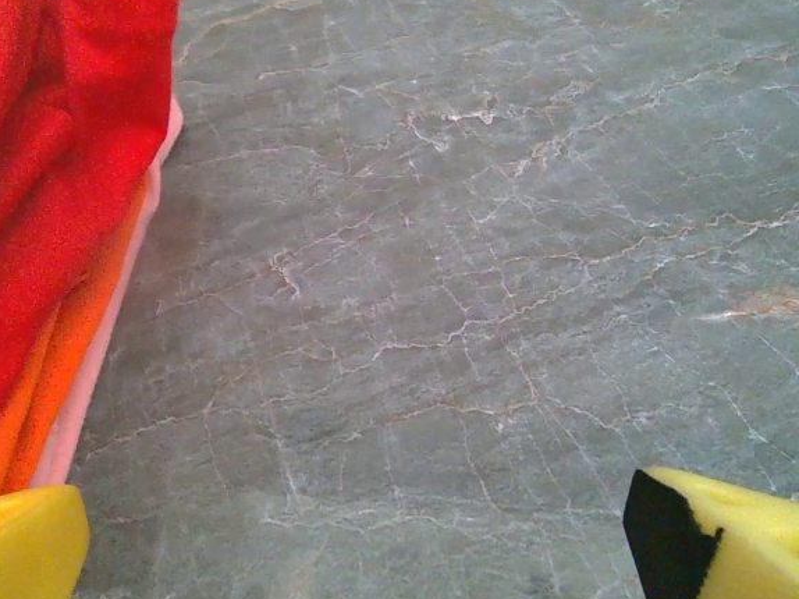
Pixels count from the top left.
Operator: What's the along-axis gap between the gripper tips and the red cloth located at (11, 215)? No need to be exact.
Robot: Roughly 7 cm ahead of the tips.
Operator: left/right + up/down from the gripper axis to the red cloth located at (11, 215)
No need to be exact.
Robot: It's 9 cm left and 3 cm up in the gripper's frame.
